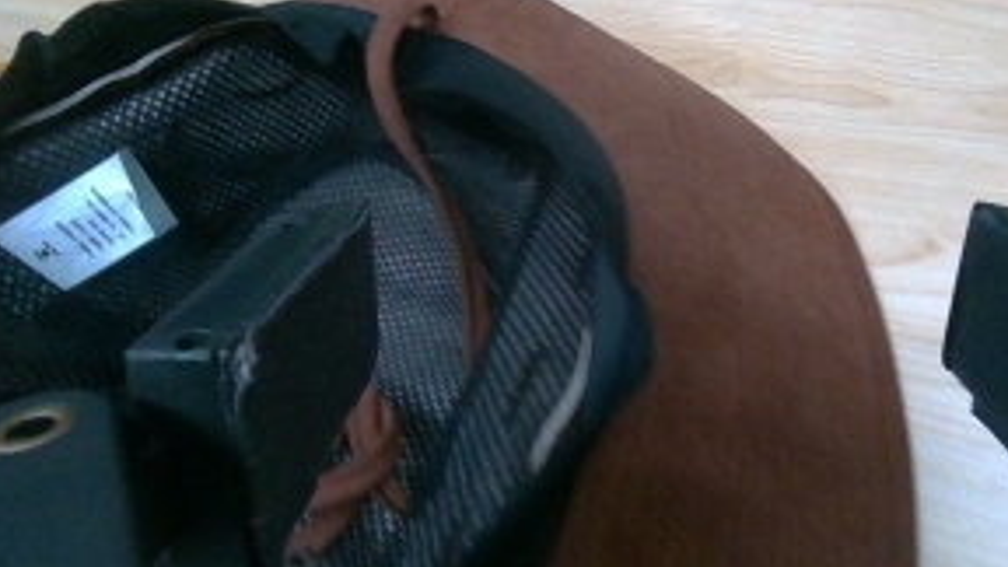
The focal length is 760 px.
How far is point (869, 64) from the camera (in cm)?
28.5
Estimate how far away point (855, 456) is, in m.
0.194
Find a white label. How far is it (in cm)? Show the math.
Pixel: (82, 222)
Edge pixels: (25, 263), (153, 185)
Apparent span = sqrt((153 - 25)^2 + (263 - 185)^2) = 150 px
Actual span: about 4.1 cm
Depth = focal length * actual span / apparent span = 760 * 4.1 / 150 = 20.8 cm
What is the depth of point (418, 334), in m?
0.229
